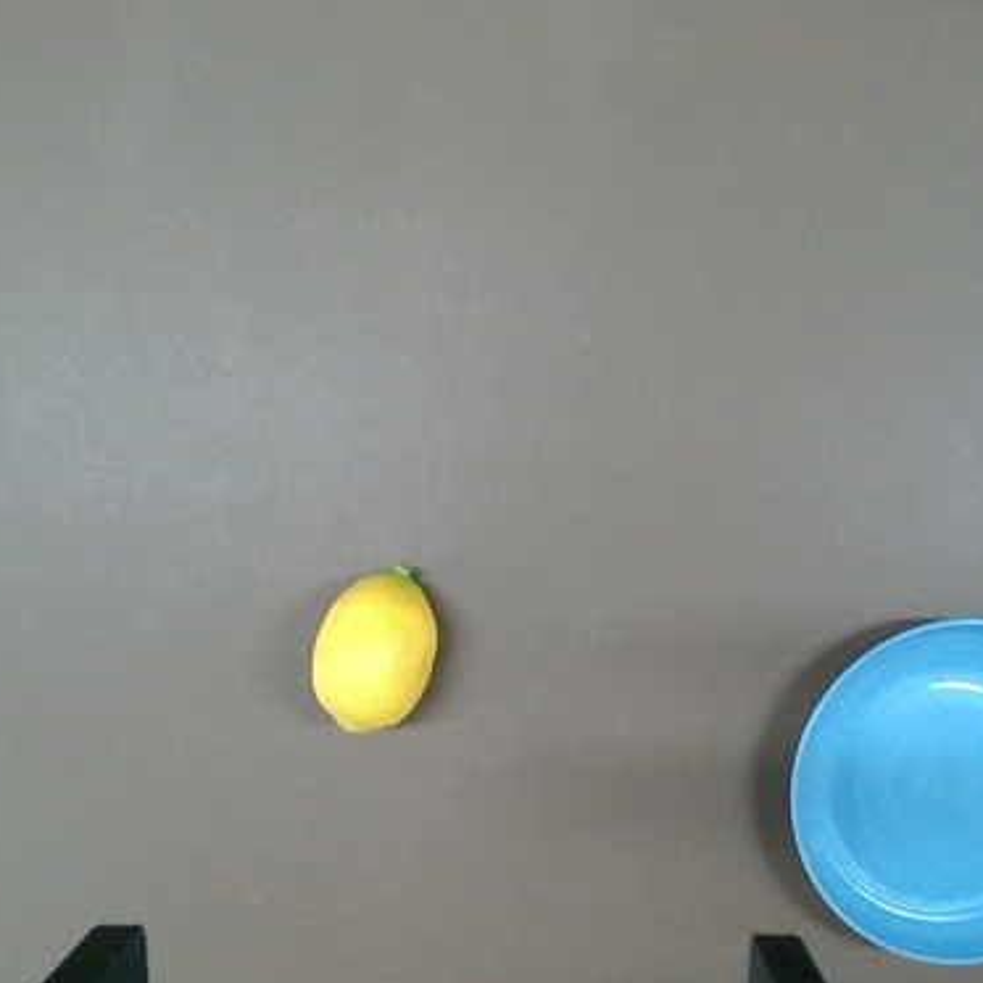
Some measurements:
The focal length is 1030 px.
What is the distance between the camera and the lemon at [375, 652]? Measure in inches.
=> The range from the camera to the lemon at [375, 652] is 20.8 inches.
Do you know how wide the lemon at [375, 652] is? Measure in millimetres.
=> To grasp the lemon at [375, 652], the gripper must open about 64 millimetres.
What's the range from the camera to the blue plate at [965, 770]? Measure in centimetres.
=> The range from the camera to the blue plate at [965, 770] is 58.8 centimetres.
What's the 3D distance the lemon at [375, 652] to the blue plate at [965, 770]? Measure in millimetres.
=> The direct distance between the lemon at [375, 652] and the blue plate at [965, 770] works out to 346 millimetres.
